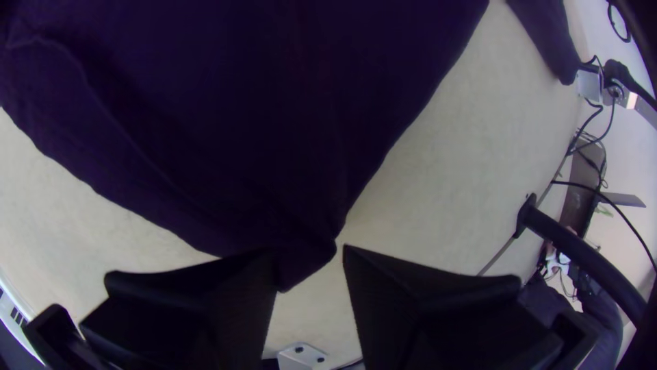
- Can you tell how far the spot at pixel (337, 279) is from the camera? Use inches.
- Close to 6 in.
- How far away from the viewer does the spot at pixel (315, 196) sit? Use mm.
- Estimated at 125 mm.
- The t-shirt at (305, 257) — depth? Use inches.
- Looks like 5 in.
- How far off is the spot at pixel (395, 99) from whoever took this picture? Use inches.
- It's about 5 in away.
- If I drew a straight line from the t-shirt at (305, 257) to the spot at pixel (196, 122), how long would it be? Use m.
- Close to 0.10 m.
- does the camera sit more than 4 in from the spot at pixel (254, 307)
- No.
